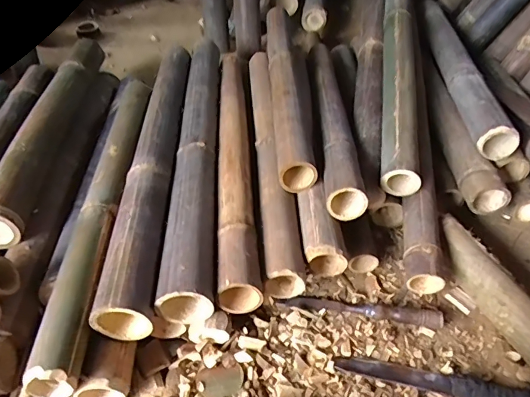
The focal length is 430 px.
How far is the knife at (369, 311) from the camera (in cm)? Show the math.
Edge pixels: (279, 299), (443, 324)
Actual size across the line of sight ≈ 25.0 cm
Size in pixels = √((443 - 279)² + (324 - 299)²) = 166 px
Depth = focal length · actual size / size in pixels = 430 · 25.0 / 166 = 64.8 cm
